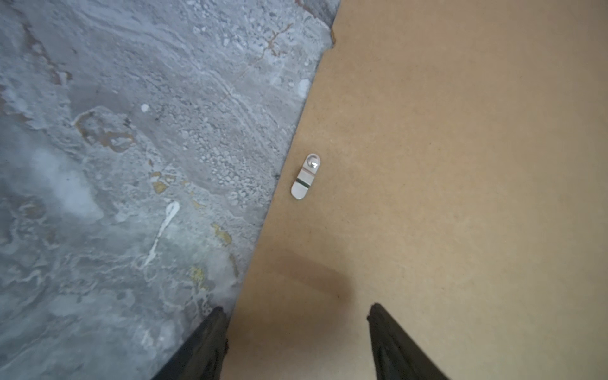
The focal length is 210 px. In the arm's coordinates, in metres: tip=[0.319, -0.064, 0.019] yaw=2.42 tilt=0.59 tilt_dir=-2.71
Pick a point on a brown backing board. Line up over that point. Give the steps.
Brown backing board: at (448, 220)
Spot straight below the gripper: (291, 310)
Offset right in the picture: about 0.088 m
Offset up in the picture: about 0.039 m
Picture right, in the arm's axes = (cos(yaw), sin(yaw)) = (cos(2.42), sin(2.42)) = (-0.751, 0.661)
Picture up, in the arm's axes = (-sin(yaw), cos(yaw)) = (-0.661, -0.751)
Move = offset right * picture right + offset up * picture up = 0.088 * (-0.751, 0.661) + 0.039 * (-0.661, -0.751) = (-0.092, 0.029) m
New position = tip + move = (0.319, -0.064) + (-0.092, 0.029) = (0.227, -0.035) m
Length of the move = sqrt((-0.092)^2 + 0.029^2) = 0.096 m
Lined up before moving (within 0.02 m)? 0.096 >= 0.02, so no
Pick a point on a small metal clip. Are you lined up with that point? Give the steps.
Small metal clip: at (305, 178)
Spot straight below the gripper: (291, 310)
Offset right in the picture: about 0.005 m
Offset up in the picture: about 0.059 m
Picture right, in the arm's axes = (cos(yaw), sin(yaw)) = (cos(2.42), sin(2.42)) = (-0.751, 0.661)
Picture up, in the arm's axes = (-sin(yaw), cos(yaw)) = (-0.661, -0.751)
Move = offset right * picture right + offset up * picture up = 0.005 * (-0.751, 0.661) + 0.059 * (-0.661, -0.751) = (-0.043, -0.041) m
New position = tip + move = (0.319, -0.064) + (-0.043, -0.041) = (0.276, -0.105) m
Length of the move = sqrt((-0.043)^2 + (-0.041)^2) = 0.059 m
Lined up (within 0.02 m)? 0.059 >= 0.02, so no
